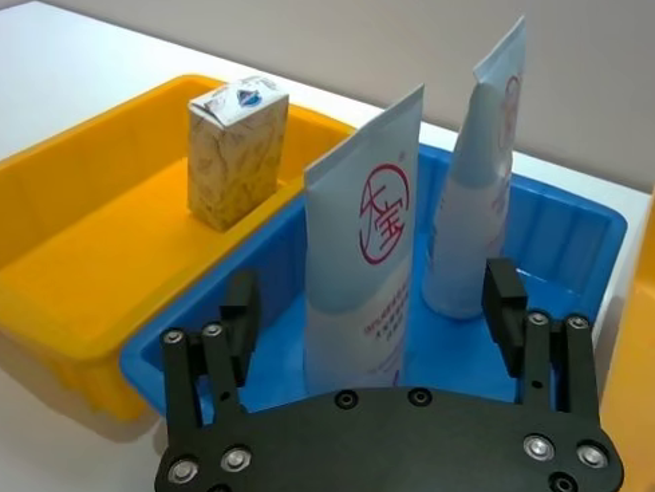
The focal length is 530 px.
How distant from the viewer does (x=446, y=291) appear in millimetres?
302

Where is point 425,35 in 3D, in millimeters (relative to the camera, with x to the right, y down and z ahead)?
(90, -194, 471)

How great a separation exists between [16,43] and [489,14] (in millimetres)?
546

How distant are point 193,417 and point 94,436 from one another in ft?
0.56

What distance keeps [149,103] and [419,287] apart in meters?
0.24

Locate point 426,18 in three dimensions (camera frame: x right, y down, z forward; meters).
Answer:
(0.089, -0.206, 0.460)

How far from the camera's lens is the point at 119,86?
21.94 inches

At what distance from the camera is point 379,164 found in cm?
16.2

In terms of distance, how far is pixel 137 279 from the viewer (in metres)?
0.35

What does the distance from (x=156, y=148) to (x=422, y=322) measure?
245mm

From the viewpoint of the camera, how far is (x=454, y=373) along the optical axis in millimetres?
288

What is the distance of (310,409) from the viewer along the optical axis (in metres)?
0.12

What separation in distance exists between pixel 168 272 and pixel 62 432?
0.11 meters

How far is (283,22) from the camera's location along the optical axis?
54.8 cm

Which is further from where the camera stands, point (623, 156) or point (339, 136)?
point (623, 156)

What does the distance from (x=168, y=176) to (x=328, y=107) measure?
0.663ft

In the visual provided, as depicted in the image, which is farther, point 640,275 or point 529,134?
point 529,134

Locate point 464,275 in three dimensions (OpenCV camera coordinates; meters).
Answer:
(0.075, 0.016, 0.289)

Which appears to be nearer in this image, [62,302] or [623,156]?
[62,302]

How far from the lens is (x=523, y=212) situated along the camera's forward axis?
1.076ft

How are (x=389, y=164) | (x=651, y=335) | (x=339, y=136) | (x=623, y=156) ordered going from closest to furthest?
(x=389, y=164), (x=651, y=335), (x=339, y=136), (x=623, y=156)

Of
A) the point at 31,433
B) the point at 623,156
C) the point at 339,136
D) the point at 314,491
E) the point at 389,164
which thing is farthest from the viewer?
the point at 623,156

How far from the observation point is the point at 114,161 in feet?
1.27
